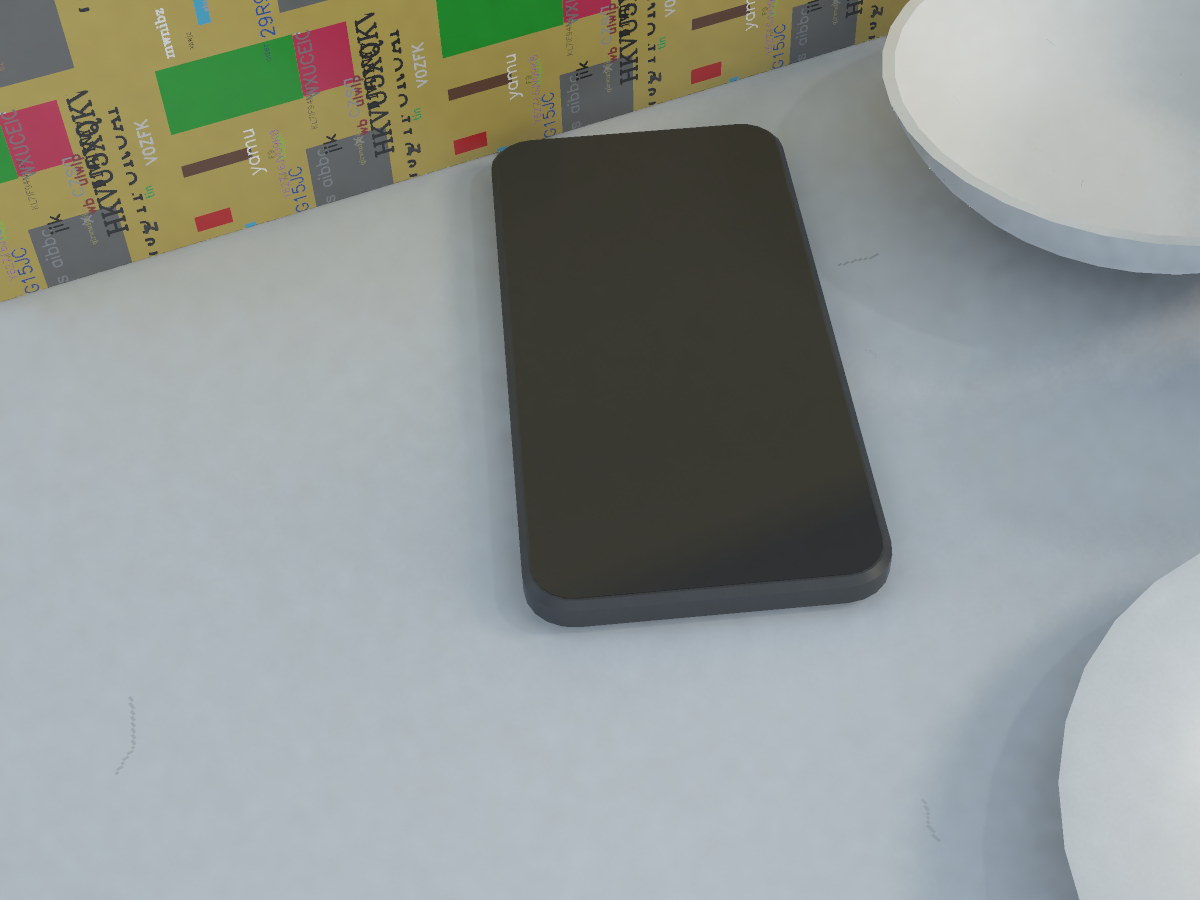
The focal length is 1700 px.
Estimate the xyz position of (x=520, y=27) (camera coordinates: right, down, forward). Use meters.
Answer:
(-0.020, -0.105, 0.422)

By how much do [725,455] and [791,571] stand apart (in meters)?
0.034

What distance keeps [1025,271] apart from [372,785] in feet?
0.661

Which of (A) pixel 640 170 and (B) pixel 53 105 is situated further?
(A) pixel 640 170

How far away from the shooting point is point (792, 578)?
334 mm

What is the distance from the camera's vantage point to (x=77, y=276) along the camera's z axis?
16.31 inches

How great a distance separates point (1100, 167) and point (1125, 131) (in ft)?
0.058

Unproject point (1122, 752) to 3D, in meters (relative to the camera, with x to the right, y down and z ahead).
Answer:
(0.092, 0.053, 0.299)

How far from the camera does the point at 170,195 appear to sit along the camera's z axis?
0.410 meters

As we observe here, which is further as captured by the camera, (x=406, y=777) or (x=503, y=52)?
(x=503, y=52)

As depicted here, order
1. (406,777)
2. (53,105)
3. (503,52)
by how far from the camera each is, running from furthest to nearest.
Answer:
(503,52), (53,105), (406,777)

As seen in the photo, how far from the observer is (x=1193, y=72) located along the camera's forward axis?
1.465 feet

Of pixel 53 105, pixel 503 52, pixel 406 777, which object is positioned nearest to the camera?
pixel 406 777

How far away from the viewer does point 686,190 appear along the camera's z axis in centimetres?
41.9

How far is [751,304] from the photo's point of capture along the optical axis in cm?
39.0

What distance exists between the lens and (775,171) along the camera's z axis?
0.424 metres

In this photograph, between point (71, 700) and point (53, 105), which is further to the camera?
point (53, 105)

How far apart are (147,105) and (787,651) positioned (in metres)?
0.194

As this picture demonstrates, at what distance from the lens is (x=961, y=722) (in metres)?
0.319

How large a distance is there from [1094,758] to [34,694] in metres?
0.199

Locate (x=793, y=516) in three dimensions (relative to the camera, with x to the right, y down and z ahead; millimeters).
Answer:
(39, 14, 345)

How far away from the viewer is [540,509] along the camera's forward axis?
1.143 feet

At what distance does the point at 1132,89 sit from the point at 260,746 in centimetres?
28.6
